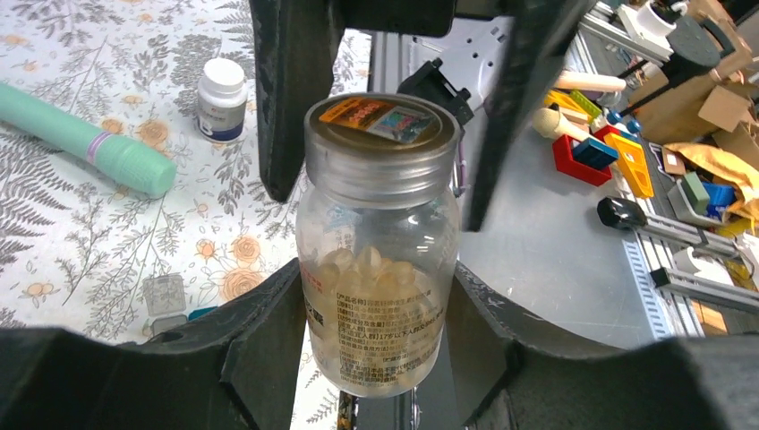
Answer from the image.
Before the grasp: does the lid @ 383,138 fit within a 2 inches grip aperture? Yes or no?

yes

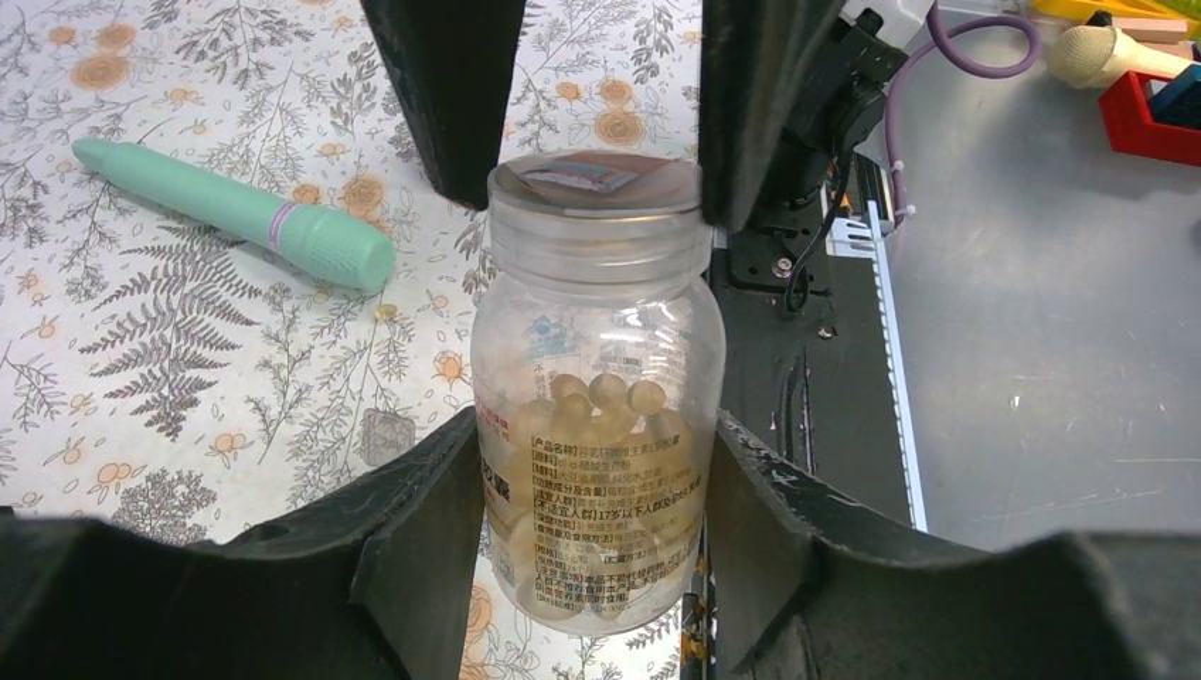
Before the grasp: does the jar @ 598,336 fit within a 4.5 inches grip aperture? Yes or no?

yes

